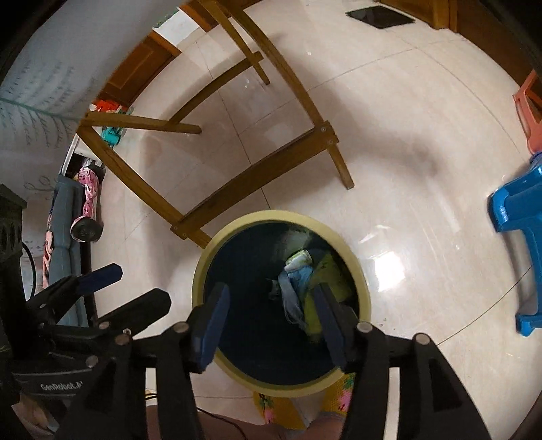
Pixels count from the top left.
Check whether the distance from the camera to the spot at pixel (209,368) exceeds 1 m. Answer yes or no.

No

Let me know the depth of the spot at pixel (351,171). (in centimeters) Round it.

Its depth is about 46 cm.

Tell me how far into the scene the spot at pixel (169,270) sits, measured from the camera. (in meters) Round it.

Estimated at 0.69 m.

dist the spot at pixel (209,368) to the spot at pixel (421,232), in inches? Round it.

About 28 in, straight-line.

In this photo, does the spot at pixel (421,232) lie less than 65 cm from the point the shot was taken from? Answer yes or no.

Yes

